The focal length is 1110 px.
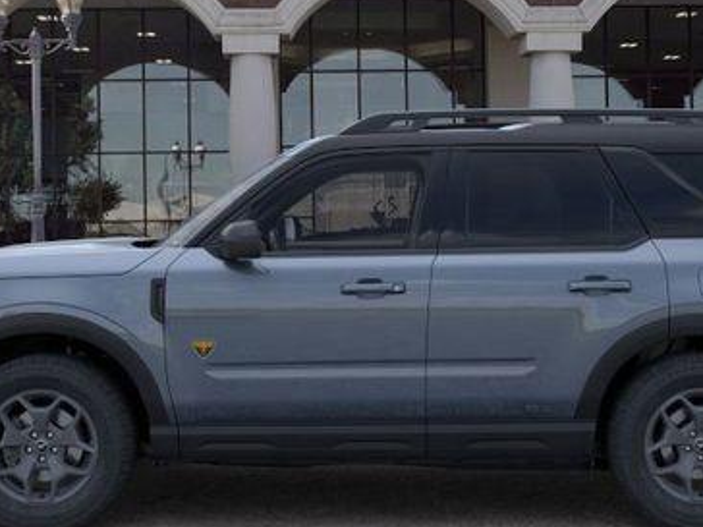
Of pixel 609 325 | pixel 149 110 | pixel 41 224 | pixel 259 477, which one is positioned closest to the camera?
pixel 609 325

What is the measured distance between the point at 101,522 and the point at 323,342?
4.76 feet

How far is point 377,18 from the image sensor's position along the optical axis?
94.1 feet

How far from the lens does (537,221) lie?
17.5 ft

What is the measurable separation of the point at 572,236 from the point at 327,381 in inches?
53.5

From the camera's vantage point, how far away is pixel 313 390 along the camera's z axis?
5227mm

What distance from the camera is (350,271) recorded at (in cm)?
525

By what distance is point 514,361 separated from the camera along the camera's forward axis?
5.23 metres

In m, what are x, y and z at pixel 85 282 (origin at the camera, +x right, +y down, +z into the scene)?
(-1.25, 0.09, 5.30)

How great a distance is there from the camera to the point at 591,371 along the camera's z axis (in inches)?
205

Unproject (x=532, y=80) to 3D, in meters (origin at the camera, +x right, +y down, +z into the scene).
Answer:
(3.89, -3.95, 23.68)

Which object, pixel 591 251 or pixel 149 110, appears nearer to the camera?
pixel 591 251

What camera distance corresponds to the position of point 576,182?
540cm

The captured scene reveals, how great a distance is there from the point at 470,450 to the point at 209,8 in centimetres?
1903

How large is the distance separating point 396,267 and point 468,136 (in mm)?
768

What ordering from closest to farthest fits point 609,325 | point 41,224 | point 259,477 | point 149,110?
point 609,325, point 259,477, point 41,224, point 149,110

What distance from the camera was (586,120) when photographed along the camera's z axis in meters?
5.65

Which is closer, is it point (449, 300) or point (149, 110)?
point (449, 300)

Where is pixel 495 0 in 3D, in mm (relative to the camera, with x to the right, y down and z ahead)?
(3022, -5514, 23044)

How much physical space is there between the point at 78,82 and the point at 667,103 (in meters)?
15.9

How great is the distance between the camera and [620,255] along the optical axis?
527 cm

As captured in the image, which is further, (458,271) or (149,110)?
(149,110)

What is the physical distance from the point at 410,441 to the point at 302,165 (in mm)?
1426
